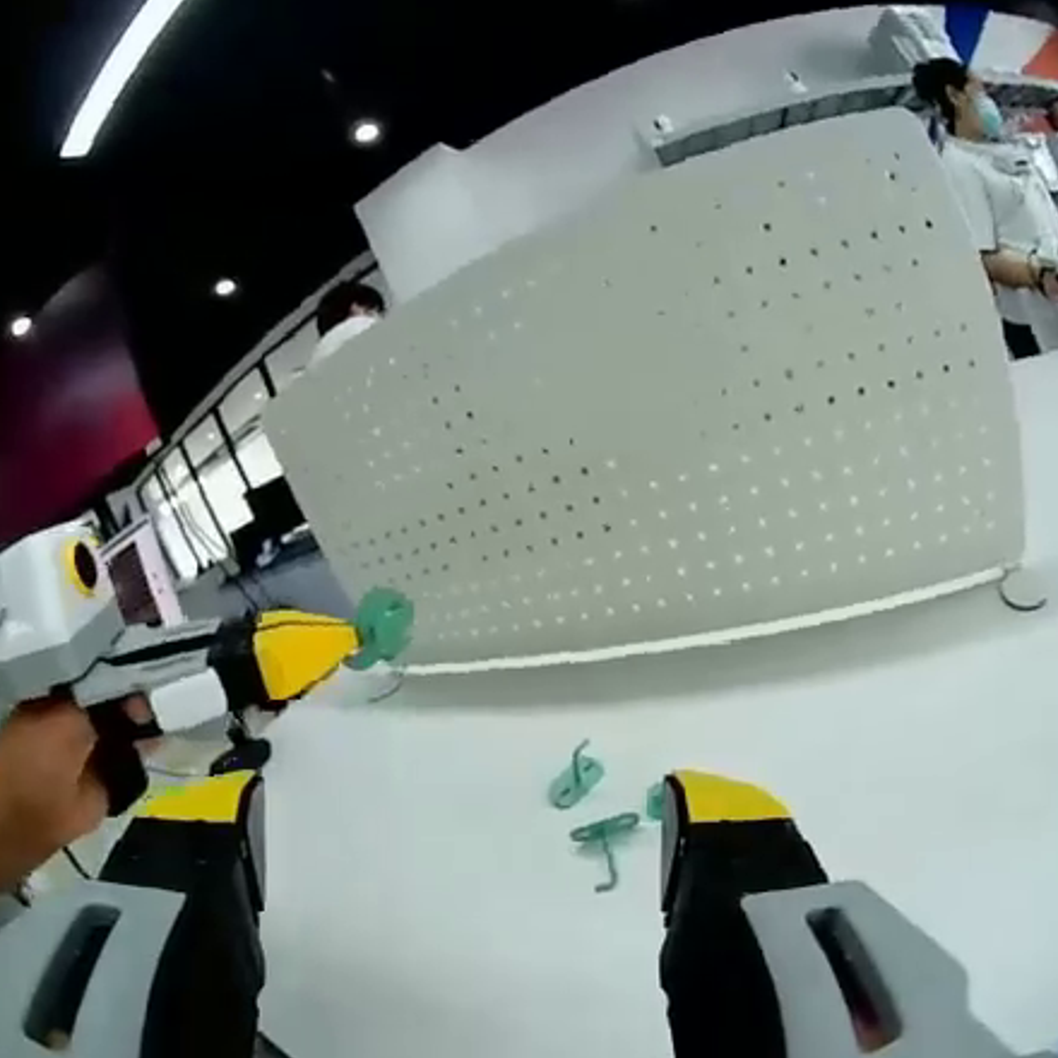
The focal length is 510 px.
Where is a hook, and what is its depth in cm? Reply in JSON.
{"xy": [381, 623], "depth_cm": 23.1}
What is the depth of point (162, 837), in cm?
7.1
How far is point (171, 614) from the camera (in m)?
0.756
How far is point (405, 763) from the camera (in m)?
0.446
